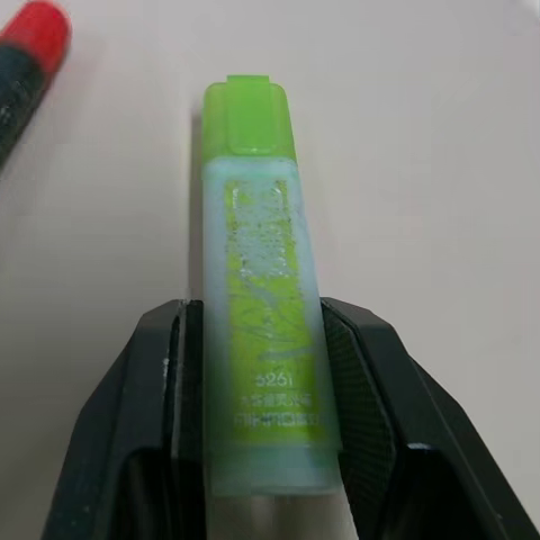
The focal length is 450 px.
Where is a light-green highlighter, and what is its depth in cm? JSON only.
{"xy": [271, 416], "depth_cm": 7.6}
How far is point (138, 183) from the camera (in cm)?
12.4
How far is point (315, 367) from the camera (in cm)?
8.0
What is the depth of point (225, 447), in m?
0.075
